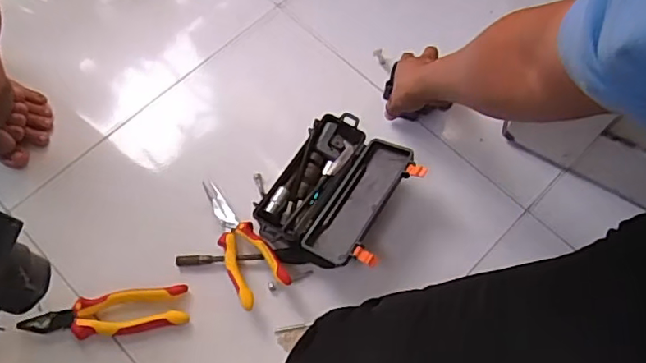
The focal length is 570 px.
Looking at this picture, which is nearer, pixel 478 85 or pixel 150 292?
pixel 478 85

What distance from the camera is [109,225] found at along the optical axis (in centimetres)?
78.1

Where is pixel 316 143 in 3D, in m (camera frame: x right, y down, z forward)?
(-0.008, -0.050, 0.748)

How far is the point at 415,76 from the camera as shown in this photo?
670mm

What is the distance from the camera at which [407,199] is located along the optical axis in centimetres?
74.2

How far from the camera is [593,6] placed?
0.29 metres

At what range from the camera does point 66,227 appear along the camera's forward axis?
0.77 meters

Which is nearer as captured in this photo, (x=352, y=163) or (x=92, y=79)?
(x=352, y=163)

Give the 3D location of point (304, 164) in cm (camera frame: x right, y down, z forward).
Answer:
(-2.3, -2.2, 73.7)

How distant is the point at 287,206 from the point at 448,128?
0.26 metres

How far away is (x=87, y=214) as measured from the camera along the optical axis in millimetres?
789

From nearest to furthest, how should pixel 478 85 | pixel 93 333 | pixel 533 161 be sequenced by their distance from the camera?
pixel 478 85, pixel 93 333, pixel 533 161

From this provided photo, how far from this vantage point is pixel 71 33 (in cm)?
160.5

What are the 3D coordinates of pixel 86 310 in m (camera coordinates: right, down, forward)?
(-0.285, 0.156, 0.692)

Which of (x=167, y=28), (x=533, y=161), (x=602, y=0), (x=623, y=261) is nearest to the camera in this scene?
(x=602, y=0)

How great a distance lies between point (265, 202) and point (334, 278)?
0.421ft

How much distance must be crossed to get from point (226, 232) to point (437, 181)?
0.948 feet

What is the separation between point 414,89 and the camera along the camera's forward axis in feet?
2.19

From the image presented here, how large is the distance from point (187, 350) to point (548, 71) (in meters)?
0.52

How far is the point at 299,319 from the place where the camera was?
27.53 inches

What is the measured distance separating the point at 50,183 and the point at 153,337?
26.1 centimetres

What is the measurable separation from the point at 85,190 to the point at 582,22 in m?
0.70

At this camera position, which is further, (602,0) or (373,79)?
(373,79)
